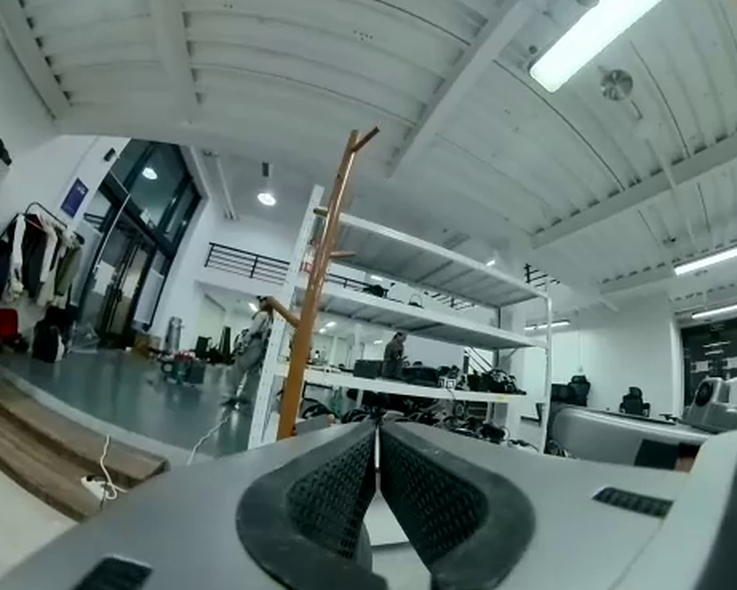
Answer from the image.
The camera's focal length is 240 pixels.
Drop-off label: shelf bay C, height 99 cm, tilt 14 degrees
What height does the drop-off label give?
99 cm
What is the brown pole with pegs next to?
The brown pole is next to a white metal shelving unit.
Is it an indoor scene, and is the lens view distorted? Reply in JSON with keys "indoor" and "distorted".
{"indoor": true, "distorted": true}
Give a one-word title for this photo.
Workshop
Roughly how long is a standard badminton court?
About 13.4 metres
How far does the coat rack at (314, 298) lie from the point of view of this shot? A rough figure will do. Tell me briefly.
I'd estimate 49 cm.
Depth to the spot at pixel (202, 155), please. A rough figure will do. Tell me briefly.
Maybe 439 cm.
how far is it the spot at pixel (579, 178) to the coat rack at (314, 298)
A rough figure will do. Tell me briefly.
258 cm
